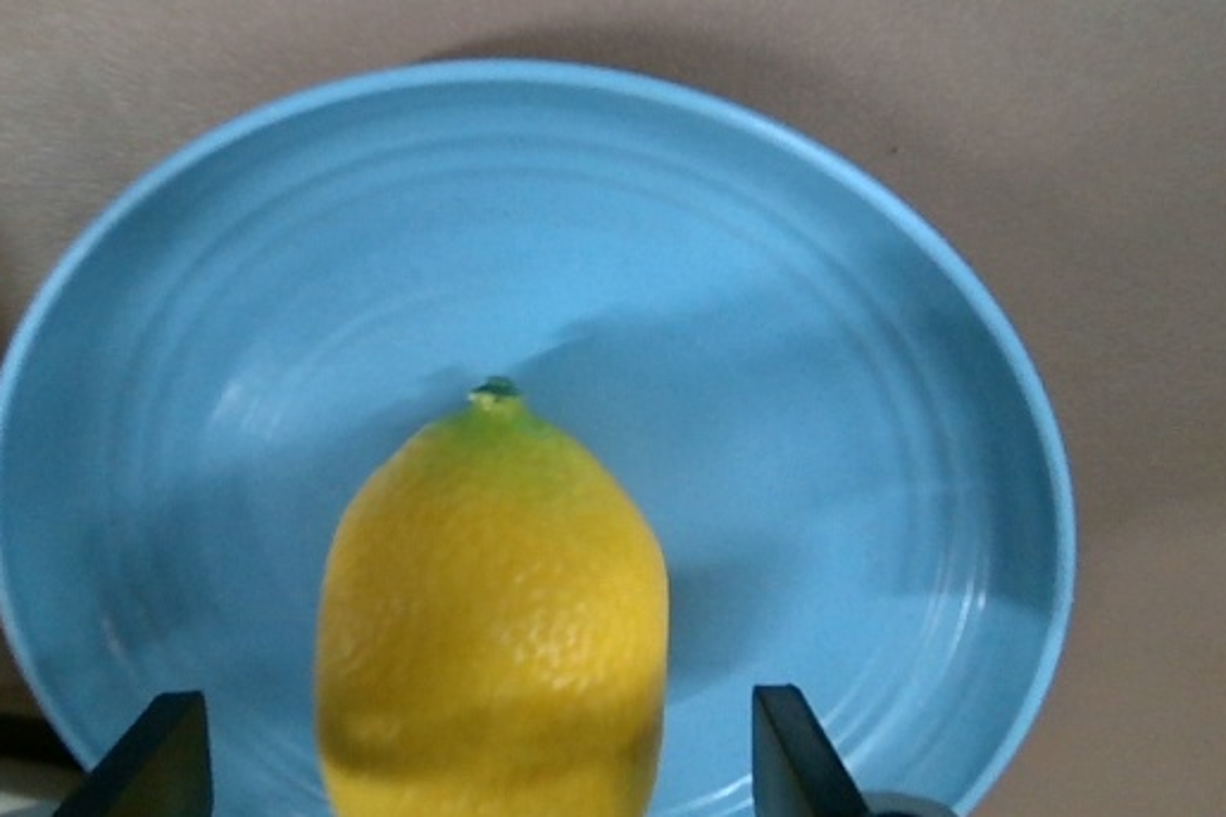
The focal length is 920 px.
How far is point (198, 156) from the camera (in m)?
0.140
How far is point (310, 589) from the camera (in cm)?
19.2
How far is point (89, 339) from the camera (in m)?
0.159
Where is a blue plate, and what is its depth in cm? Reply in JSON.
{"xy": [848, 410], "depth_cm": 16.2}
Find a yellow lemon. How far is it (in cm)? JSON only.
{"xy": [491, 653], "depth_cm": 13.4}
